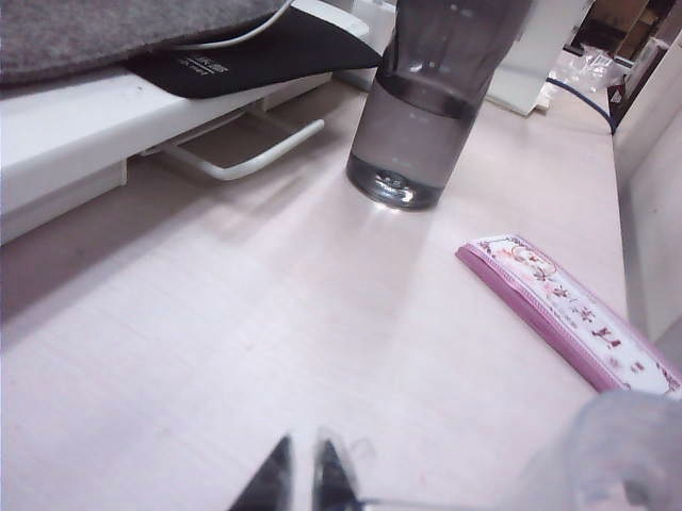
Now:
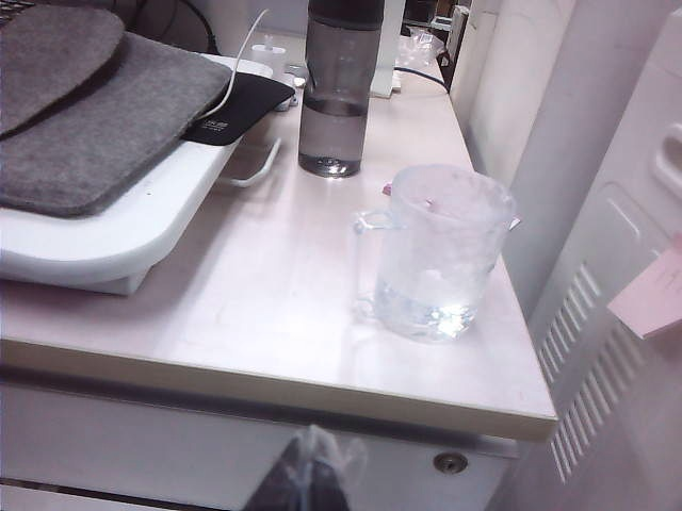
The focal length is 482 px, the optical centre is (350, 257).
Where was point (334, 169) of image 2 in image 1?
[393, 193]
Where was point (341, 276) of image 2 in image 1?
[290, 415]
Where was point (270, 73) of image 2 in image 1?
[363, 33]
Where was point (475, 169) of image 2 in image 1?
[624, 249]
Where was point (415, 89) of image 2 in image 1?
[567, 116]
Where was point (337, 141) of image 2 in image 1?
[410, 148]
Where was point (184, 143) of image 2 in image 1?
[124, 75]
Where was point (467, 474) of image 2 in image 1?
out of view
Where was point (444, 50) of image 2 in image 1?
[621, 83]
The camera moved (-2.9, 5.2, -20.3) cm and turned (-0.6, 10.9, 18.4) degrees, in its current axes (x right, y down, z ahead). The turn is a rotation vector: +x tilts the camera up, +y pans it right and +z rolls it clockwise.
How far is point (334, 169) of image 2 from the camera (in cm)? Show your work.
In image 1: (393, 193)
Lens distortion: small
Without the rotation = (393, 193) rotated by (0.6, -10.9, -18.4) degrees = (279, 192)
Disparity in x = 279 - 334 = -55 px
Pixels from centre = 279 - 350 = -71 px
Depth = (focal length * move right - pixels from centre * move ahead) / disparity = (482 * (-2.9) - (-71) * (-20.3)) / (-55) = (-1397.8 - 1441.3) / (-55) = -2839.1 / (-55) = 51.6 cm
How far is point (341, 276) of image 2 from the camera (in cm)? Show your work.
In image 1: (290, 415)
Lens distortion: small
Without the rotation = (290, 415) rotated by (0.6, -10.9, -18.4) degrees = (250, 441)
Disparity in y = 441 - 276 = 165 px
Pixels from centre = 441 - 257 = 184 px
Depth = (focal length * move down - pixels from centre * move ahead) / disparity = (482 * 5.2 - 184 * (-20.3)) / 165 = (2506.4 - (-3735.2)) / 165 = 6241.6 / 165 = 37.8 cm
